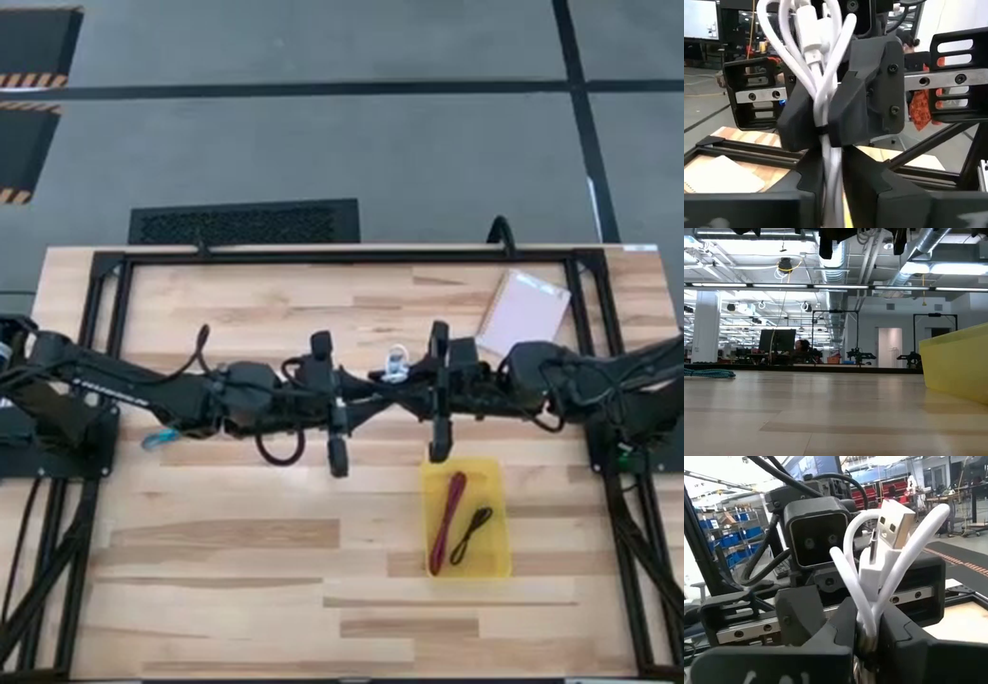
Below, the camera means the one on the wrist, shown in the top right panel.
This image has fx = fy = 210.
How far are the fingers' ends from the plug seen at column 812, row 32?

6.0 cm

